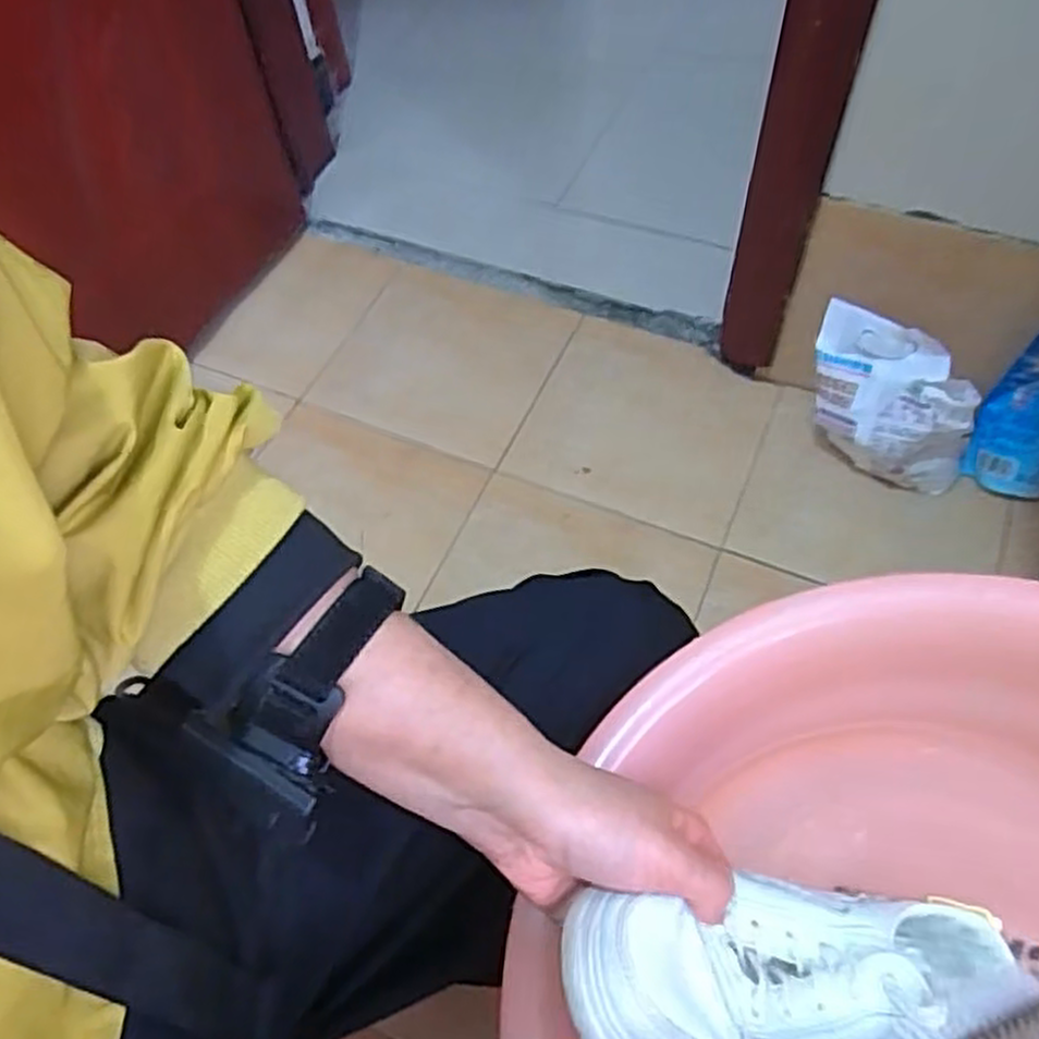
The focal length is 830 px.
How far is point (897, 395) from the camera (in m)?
0.931
